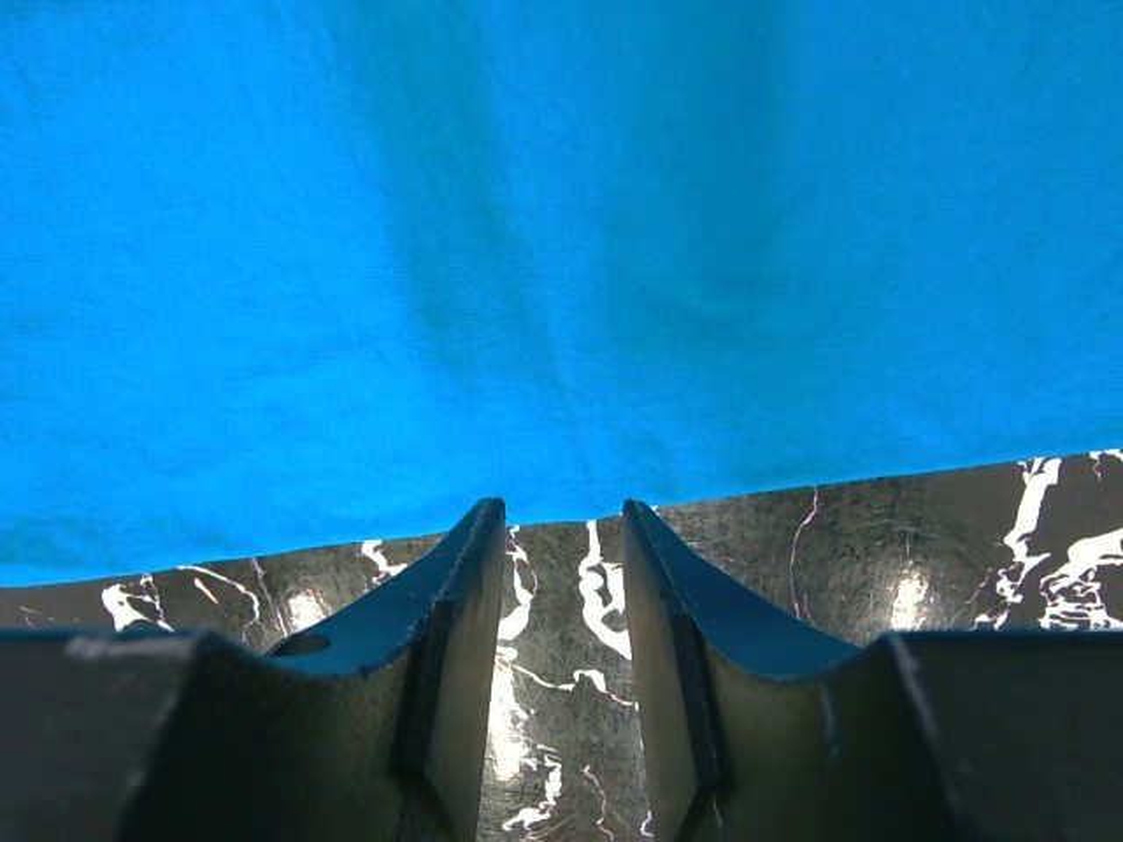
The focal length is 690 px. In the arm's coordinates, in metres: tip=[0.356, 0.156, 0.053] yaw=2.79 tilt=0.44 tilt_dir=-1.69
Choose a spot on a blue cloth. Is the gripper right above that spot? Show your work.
Blue cloth: at (357, 267)
Spot straight below the gripper: (578, 433)
Error right in the picture ≈ -0.053 m
Error up in the picture ≈ 0.046 m
Picture right, in the arm's axes = (cos(yaw), sin(yaw)) = (cos(2.79), sin(2.79)) = (-0.939, 0.344)
Picture up, in the arm's axes = (-sin(yaw), cos(yaw)) = (-0.344, -0.939)
Move = error right × picture right + error up × picture up = -0.053 × (-0.939, 0.344) + 0.046 × (-0.344, -0.939) = (0.034, -0.061) m
Target = tip + move = (0.356, 0.156) + (0.034, -0.061) = (0.390, 0.095) m
Distance to move = √(0.034² + (-0.061)²) = 0.070 m
Lined up (within 0.02 m)? 0.070 ≥ 0.02, so no
